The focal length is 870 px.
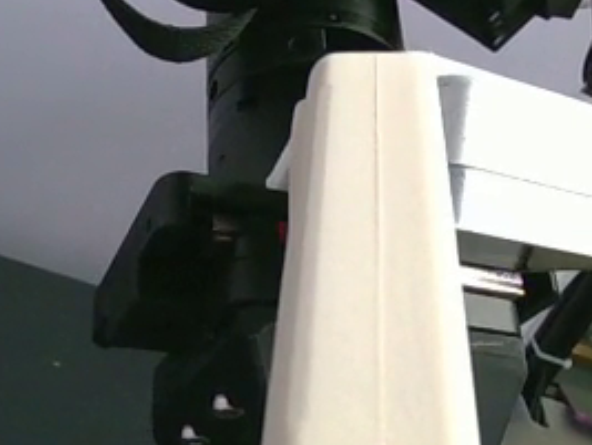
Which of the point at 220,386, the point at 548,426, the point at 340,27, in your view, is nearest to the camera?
the point at 220,386

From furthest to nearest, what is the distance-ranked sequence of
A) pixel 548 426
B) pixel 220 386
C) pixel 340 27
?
pixel 548 426 → pixel 340 27 → pixel 220 386

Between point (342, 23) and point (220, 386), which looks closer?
point (220, 386)

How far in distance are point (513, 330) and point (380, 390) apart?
133mm

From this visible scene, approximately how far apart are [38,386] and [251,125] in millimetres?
411

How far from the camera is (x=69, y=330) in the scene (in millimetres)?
644

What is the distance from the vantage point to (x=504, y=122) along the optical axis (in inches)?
5.26

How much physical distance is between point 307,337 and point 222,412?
128 mm

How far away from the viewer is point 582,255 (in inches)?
5.66

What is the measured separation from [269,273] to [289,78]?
2.78 inches

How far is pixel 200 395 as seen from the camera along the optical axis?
0.19 m

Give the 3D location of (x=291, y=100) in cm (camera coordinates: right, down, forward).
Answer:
(-0.1, -3.0, 22.2)

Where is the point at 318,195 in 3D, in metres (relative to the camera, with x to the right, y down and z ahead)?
(0.002, -0.002, 0.087)

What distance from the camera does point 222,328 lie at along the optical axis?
0.591 ft

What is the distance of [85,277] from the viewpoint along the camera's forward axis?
78.3 cm

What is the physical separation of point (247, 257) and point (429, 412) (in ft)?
0.36

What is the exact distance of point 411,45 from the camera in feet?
2.33

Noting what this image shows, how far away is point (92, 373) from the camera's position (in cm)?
61.1

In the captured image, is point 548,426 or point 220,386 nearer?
point 220,386

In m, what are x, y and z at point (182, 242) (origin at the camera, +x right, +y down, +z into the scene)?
(-0.023, 0.004, 0.182)

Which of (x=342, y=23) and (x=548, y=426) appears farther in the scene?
(x=548, y=426)

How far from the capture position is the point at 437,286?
7.8 cm
